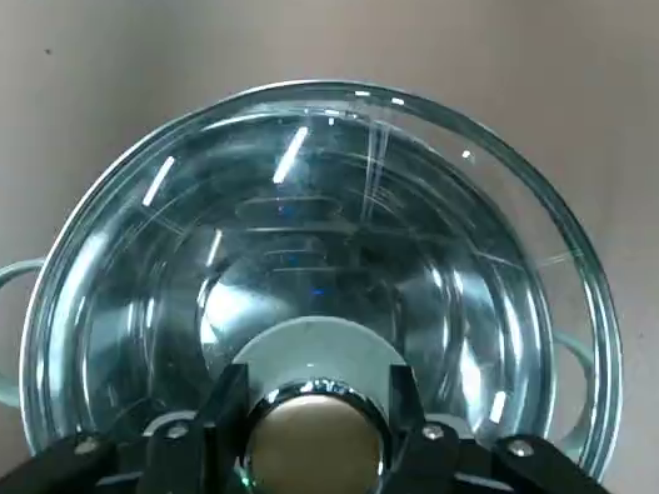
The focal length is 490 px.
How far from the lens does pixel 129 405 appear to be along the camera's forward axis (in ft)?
0.736

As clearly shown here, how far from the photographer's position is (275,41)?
339 mm

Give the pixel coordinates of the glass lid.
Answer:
(318, 215)

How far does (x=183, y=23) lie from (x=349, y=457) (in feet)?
1.029

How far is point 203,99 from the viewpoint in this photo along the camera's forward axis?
0.338 metres

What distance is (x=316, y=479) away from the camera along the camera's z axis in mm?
130

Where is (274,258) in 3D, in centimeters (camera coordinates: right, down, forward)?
(-2.6, 0.5, 23.7)

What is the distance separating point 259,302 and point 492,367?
11.3 centimetres

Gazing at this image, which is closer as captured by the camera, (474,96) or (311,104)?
(311,104)

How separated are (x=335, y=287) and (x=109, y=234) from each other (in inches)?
4.08

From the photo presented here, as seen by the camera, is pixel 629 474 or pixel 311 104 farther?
pixel 629 474

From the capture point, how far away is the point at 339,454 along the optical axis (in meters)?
0.130

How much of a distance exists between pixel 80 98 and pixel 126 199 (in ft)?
0.594

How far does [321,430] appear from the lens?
0.130 m

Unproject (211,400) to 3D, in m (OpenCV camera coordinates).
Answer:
(-0.030, 0.040, 0.127)

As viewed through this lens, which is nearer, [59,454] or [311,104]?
[59,454]

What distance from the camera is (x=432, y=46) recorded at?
34.5 cm

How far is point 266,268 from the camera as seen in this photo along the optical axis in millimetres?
238
